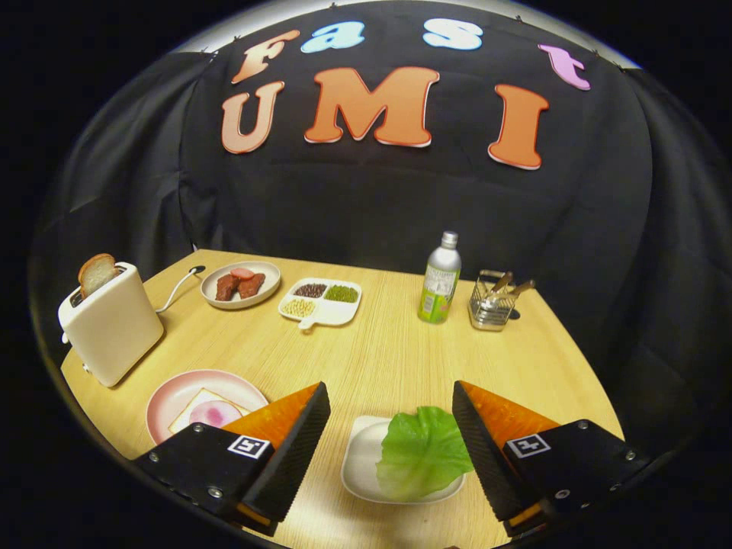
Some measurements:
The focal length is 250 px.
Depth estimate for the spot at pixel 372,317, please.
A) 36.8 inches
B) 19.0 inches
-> B)
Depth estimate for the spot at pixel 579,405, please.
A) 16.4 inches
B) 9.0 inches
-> B)
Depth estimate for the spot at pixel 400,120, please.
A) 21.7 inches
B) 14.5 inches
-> A)
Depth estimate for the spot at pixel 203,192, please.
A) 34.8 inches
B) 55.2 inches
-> A)
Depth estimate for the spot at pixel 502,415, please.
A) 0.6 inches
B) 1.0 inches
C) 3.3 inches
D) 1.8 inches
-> C)
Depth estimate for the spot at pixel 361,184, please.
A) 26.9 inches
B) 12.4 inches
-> A)
